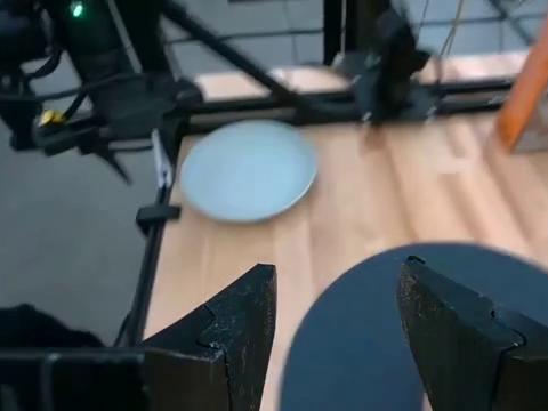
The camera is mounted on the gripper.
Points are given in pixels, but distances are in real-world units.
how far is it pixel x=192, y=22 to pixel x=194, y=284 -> 34.0 cm
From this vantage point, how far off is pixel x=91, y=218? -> 162.0 cm
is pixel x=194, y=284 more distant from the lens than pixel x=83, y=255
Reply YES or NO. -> NO
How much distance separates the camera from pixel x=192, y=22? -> 49.5 cm
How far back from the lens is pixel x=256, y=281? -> 8.7 cm
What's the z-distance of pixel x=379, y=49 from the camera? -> 54.3 cm
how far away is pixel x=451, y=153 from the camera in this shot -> 54.7 cm
